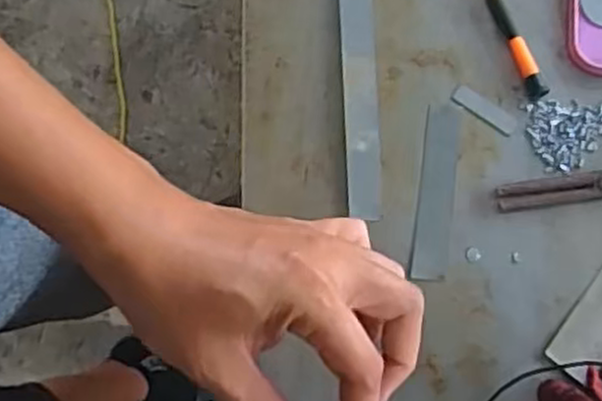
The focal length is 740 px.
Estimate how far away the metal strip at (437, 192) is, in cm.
54.7
